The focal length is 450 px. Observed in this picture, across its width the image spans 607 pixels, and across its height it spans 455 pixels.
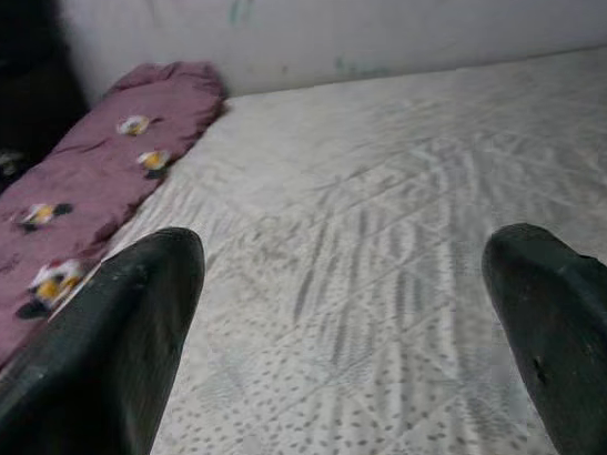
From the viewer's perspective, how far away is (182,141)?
4.130ft

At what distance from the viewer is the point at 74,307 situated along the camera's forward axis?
0.218 feet

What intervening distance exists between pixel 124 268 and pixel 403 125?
42.62 inches

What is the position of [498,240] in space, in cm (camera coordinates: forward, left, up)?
(9.5, -4.2, -0.3)

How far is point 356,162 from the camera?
0.985m

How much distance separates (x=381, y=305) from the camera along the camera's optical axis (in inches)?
24.48

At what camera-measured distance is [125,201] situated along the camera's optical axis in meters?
1.035

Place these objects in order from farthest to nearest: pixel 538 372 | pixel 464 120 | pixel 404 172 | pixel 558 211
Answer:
pixel 464 120 > pixel 404 172 > pixel 558 211 > pixel 538 372

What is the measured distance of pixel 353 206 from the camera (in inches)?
33.07

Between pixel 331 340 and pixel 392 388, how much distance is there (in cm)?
10.8

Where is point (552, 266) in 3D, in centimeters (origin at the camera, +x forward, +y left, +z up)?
(7.5, -4.2, -0.7)

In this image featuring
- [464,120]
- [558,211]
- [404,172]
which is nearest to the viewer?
[558,211]

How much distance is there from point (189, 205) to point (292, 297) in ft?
1.357

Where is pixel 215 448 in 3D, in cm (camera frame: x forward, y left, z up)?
(50.0, 9.6, -24.3)

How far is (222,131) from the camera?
131.8 cm

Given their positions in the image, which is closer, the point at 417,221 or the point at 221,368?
the point at 221,368

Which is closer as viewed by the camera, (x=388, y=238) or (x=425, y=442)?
(x=425, y=442)

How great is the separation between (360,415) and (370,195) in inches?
18.04

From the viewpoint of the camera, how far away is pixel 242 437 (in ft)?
1.653

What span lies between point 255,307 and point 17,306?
42.5cm

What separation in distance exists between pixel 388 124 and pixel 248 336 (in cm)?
69.6

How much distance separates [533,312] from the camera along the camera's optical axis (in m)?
0.079

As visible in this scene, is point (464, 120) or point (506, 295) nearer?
point (506, 295)
